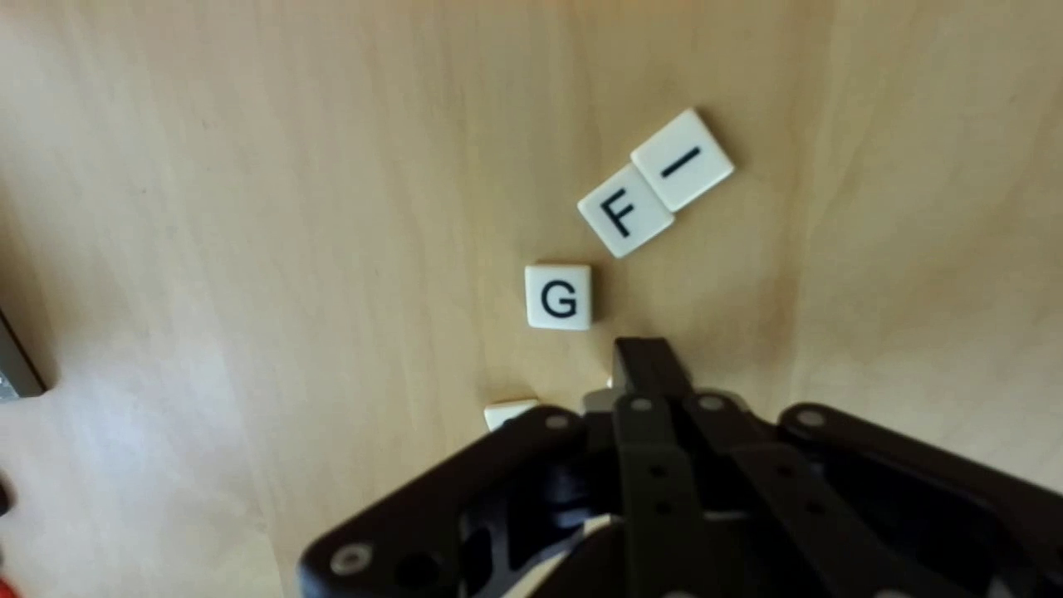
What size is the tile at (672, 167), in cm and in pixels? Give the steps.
Real size ≈ 1.8 cm
Opposite edges: (650, 184), (713, 138)
Apparent size = √((713 − 650)² + (184 − 138)²) = 78 px
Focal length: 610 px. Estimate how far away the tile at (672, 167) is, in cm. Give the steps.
Distance from the camera = focal length × real size / apparent size = 610 × 1.8 / 78 = 14.1 cm
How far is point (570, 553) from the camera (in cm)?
9.0
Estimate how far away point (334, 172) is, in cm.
18.1
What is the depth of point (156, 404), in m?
0.24
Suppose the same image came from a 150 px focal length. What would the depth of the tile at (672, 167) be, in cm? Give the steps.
Distance from the camera = focal length × real size / apparent size = 150 × 1.8 / 78 = 3.5 cm
